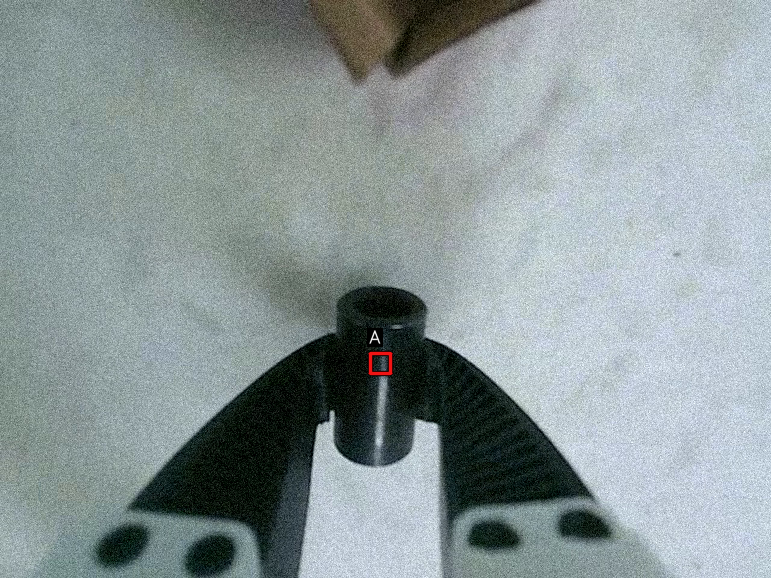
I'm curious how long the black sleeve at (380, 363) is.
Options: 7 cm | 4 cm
4 cm
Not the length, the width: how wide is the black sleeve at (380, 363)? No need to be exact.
2 cm
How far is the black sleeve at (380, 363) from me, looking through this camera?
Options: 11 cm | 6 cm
11 cm
